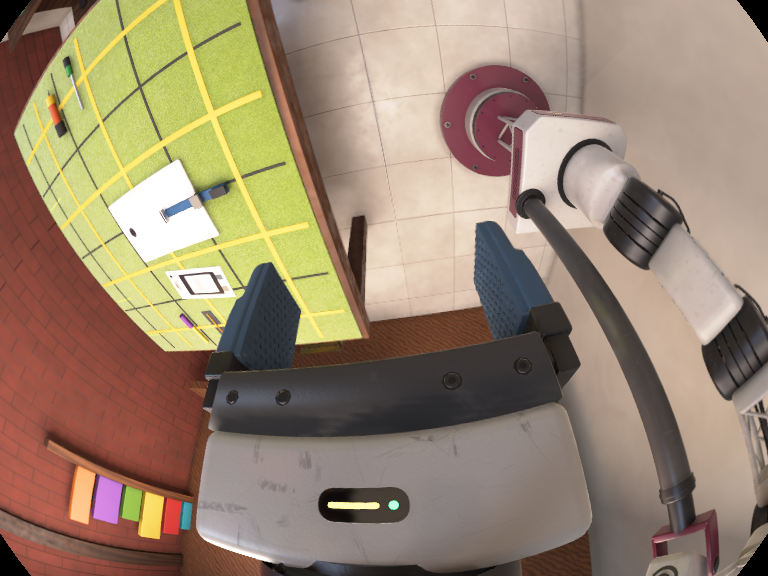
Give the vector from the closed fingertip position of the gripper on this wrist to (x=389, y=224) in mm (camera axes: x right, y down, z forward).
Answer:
(33, -338, 1340)

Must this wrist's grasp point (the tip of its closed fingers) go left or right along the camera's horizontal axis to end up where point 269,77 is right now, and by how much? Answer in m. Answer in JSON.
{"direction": "left", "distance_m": 0.214}

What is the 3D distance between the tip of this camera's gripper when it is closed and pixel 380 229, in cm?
139.8

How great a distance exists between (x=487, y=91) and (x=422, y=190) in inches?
23.51

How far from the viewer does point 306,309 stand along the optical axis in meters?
0.836

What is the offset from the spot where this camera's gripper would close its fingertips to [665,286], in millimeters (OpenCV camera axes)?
(521, 5, 184)

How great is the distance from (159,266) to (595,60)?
194.2cm

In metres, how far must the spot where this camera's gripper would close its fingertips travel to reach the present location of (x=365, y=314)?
0.847

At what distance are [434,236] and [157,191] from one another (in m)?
1.349

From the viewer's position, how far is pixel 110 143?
0.376m

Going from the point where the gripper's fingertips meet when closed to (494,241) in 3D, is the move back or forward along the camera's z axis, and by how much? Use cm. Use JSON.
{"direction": "back", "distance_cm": 3.0}

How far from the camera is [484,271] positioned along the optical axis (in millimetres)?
111

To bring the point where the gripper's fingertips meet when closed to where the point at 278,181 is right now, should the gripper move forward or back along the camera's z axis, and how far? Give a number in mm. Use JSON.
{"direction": "forward", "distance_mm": 406}

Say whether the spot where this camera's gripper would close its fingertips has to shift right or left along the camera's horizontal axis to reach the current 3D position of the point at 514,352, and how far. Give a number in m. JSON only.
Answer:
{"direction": "right", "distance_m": 0.035}

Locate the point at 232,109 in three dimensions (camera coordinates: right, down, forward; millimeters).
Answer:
(-302, -356, 408)

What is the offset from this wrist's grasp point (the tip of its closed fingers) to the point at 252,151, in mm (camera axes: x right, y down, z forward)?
(-272, -278, 349)

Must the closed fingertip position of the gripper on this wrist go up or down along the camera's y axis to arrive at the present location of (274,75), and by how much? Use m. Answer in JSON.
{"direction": "up", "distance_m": 0.393}

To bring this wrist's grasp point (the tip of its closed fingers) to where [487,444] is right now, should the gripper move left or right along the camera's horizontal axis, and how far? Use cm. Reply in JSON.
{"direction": "right", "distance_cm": 2.4}

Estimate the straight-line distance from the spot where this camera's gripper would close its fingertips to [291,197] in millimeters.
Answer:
519

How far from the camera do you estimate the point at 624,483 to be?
0.772 metres
